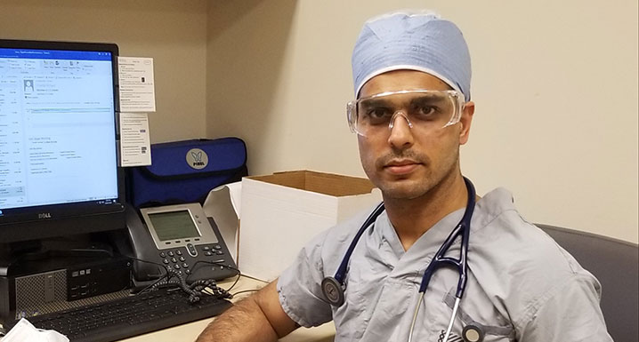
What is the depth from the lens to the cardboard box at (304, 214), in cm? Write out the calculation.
Edge pixels: (242, 273), (368, 180)
Real size across the view ≈ 39.6 cm
Size in the image = √((368 - 242)² + (273 - 180)²) = 157 px
Focal length ≈ 670 px
Distance = focal length · real size / size in the image = 670 · 39.6 / 157 = 169.0 cm
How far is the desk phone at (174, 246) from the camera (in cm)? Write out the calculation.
Edge pixels: (133, 266), (236, 266)
Real size across the view ≈ 26.4 cm
Size in the image = 236 - 133 = 103 px
Distance = focal length · real size / size in the image = 670 · 26.4 / 103 = 171.7 cm
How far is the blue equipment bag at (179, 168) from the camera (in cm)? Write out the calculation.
Edge pixels: (126, 176), (247, 168)
Real size across the view ≈ 34.7 cm
Size in the image = √((247 - 126)² + (176 - 168)²) = 121 px
Distance = focal length · real size / size in the image = 670 · 34.7 / 121 = 192.1 cm
